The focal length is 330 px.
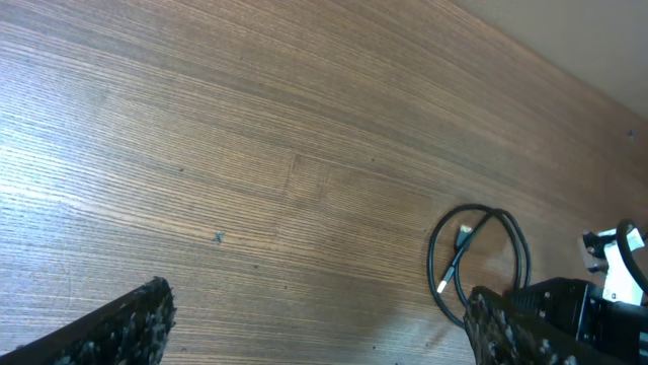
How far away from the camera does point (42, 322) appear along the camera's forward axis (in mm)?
223

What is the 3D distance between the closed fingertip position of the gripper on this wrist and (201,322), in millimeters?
209

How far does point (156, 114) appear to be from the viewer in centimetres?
27.4

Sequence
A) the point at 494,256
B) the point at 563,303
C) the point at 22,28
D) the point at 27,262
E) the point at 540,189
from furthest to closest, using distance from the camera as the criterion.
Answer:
the point at 540,189 > the point at 494,256 > the point at 563,303 > the point at 22,28 > the point at 27,262

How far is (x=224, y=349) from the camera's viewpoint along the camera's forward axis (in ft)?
0.872

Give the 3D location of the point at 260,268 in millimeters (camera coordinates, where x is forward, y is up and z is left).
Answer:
(288, -74, 56)

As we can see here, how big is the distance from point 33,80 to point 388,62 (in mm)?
331

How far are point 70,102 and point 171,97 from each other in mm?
72

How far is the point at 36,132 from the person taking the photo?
0.239m

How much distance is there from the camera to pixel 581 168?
1.665ft

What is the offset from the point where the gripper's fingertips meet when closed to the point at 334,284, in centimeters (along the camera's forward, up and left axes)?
(21.8, -6.3, -1.0)

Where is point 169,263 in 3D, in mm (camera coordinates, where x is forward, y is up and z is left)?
(260, -63, 124)

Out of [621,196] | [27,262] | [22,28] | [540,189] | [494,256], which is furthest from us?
[621,196]

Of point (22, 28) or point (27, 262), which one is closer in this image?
point (27, 262)

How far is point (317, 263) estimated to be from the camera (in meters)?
0.310

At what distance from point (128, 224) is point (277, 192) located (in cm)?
12.3

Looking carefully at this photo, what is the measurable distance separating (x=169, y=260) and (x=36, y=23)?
0.683 feet

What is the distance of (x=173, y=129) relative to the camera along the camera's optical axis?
27.8cm

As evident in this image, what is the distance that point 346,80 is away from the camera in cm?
35.6

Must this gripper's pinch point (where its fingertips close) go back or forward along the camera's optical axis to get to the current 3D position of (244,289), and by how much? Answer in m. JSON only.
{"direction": "forward", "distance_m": 0.184}

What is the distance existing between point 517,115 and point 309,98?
0.320 m

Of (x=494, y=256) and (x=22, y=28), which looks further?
(x=494, y=256)

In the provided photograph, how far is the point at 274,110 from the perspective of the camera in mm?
317

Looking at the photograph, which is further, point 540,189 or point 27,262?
point 540,189

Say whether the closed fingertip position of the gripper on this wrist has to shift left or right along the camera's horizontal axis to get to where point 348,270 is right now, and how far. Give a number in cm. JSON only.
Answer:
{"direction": "right", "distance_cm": 2.4}

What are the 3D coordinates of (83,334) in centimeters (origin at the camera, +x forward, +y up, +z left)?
(6.1, -2.8, 4.5)

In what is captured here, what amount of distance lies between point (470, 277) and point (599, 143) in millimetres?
372
